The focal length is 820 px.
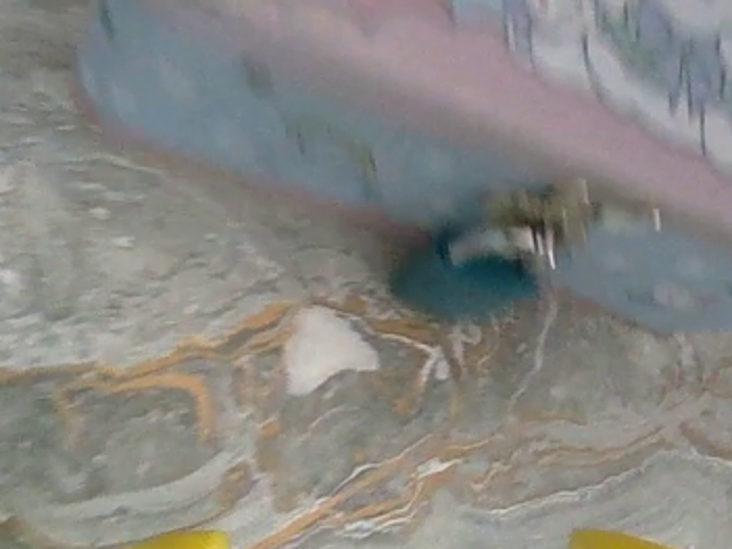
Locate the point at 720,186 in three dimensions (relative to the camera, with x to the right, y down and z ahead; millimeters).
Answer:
(58, -14, 132)

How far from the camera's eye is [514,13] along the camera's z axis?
0.12 meters

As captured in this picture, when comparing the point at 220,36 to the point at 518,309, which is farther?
the point at 518,309

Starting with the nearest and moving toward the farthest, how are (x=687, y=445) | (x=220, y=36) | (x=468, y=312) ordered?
(x=220, y=36)
(x=468, y=312)
(x=687, y=445)

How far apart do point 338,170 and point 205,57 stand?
4.1cm

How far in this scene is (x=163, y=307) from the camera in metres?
0.16

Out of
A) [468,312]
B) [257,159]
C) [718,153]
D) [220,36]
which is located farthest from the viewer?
[468,312]

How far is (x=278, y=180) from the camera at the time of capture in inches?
6.49

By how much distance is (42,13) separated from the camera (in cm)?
16.2

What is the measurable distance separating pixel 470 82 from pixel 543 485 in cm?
11.9

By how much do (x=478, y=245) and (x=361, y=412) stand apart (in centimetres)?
4.8

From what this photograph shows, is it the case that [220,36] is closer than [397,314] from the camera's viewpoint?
Yes

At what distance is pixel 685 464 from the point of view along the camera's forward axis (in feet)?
0.71

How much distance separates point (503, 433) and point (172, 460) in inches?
3.07

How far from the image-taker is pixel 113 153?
164 millimetres

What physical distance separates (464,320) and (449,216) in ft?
0.12

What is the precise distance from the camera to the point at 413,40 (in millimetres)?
108

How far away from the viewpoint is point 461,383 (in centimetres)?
19.1

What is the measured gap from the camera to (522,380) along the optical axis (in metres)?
0.20

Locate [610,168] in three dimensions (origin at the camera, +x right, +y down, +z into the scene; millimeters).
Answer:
(37, -16, 122)

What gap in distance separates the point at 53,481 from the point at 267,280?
57 millimetres

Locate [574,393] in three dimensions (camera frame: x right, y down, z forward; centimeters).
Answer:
(5.3, 3.0, 20.5)

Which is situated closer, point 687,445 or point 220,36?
point 220,36
